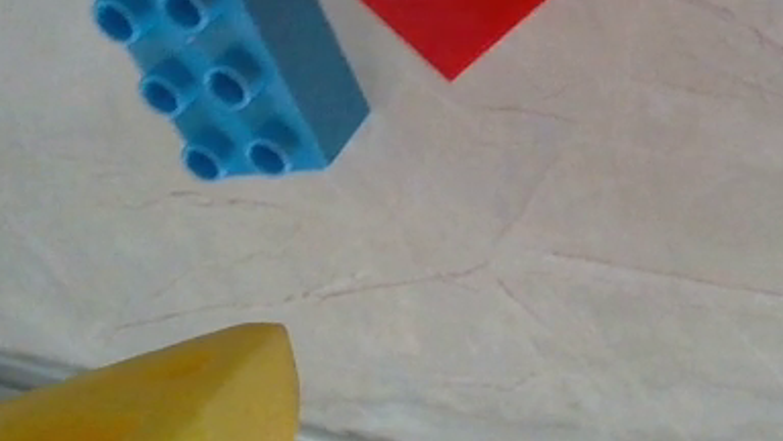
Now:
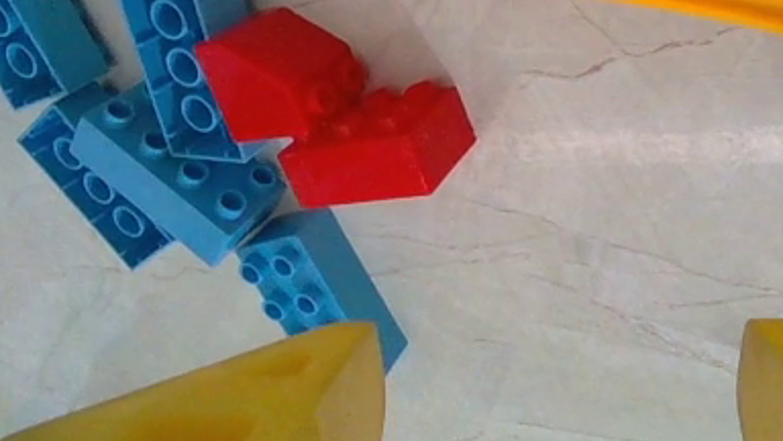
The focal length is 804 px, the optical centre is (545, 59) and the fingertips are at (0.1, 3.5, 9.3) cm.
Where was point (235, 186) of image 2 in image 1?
out of view
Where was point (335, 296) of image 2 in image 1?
[243, 1]
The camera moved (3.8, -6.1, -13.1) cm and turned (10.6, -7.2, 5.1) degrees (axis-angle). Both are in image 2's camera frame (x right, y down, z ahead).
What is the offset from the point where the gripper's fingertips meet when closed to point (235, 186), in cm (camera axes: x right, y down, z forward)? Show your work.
Match in image 1: out of view, so can't triangulate
Depth by eye ≈ 27.0 cm
Right of the camera = (x - centre x) * depth / focal length = (235 - 545) * 27.0 / 804 = -10.4 cm
Down from the camera = (y - centre y) * depth / focal length = (186 - 59) * 27.0 / 804 = 4.3 cm
From the fingertips = (right, down, depth) - fingertips = (-10.4, 4.3, 27.0) - (0.1, 3.5, 9.3) = (-10.5, 0.8, 17.7) cm
Between the fingers? no
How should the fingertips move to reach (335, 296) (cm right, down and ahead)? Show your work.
Match in image 1: (243, 1)
Lens distortion: small
Corrected for the turn = (243, 1) rotated by (-10.6, 7.2, -5.1) degrees = (355, 172)
Parallax in y = 172 - 296 = -124 px
Pixels from centre = 172 - 59 = 113 px
Depth = (focal length * move down - pixels from centre * move ahead) / parallax = (804 * (-6.1) - 113 * (-13.1)) / (-124) = (-4904.4 - (-1480.3)) / (-124) = -3424.1 / (-124) = 27.6 cm
Right of the camera = (x - centre x) * depth / focal length = (335 - 545) * 27.6 / 804 = -7.2 cm
Down from the camera = (y - centre y) * depth / focal length = (296 - 59) * 27.6 / 804 = 8.1 cm
From the fingertips = (right, down, depth) - fingertips = (-7.2, 8.1, 27.6) - (0.1, 3.5, 9.3) = (-7.3, 4.6, 18.3) cm
Between the fingers? no
